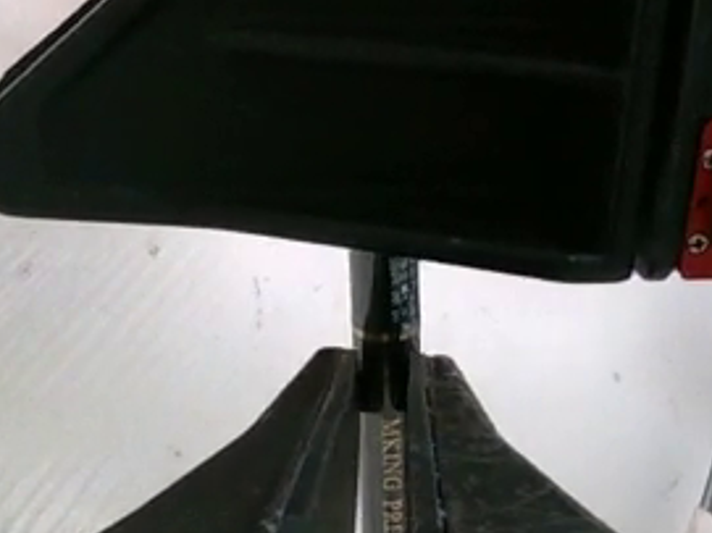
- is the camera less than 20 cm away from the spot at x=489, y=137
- yes
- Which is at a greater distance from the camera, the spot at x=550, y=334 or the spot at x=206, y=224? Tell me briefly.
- The spot at x=550, y=334, I'd say.
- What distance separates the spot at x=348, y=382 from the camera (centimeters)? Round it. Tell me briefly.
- 14 cm, roughly.
